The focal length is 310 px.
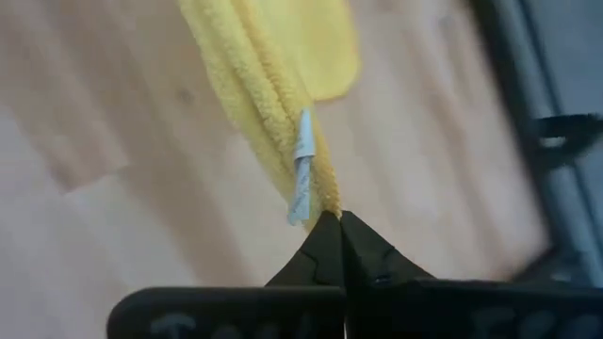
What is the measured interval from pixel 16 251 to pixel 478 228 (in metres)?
0.403

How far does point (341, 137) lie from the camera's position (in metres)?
0.274

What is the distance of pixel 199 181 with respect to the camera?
0.236m

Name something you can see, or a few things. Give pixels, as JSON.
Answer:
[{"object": "small white label", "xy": [301, 169]}]

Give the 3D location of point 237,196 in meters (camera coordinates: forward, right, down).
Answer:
(0.246, -0.053, 0.021)

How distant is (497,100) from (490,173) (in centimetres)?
8.1

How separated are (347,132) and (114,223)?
0.199 meters

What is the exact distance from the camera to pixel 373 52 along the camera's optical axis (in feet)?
0.923

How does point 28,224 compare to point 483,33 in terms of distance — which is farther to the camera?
point 483,33

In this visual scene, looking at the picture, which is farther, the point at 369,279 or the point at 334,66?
the point at 334,66

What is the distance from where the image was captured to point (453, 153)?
1.038ft

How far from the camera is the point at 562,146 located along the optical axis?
0.323 meters

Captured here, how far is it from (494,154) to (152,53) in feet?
1.141

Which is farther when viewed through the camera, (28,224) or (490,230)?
(490,230)

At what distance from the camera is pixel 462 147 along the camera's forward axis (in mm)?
320

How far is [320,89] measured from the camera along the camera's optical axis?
0.868 ft

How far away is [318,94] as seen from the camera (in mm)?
264

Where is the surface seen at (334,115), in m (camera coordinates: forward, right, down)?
(0.271, 0.028, -0.049)
